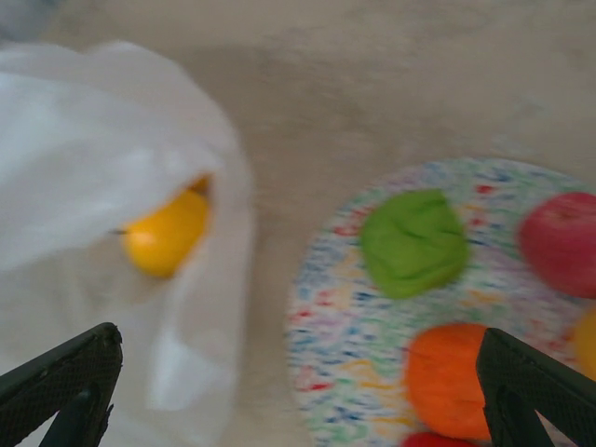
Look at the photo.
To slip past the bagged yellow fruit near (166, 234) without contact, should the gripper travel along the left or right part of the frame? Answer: right
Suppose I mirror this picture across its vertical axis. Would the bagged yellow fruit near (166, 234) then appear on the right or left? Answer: right
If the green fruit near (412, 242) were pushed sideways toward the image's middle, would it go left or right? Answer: left
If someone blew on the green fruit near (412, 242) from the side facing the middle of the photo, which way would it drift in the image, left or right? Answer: right
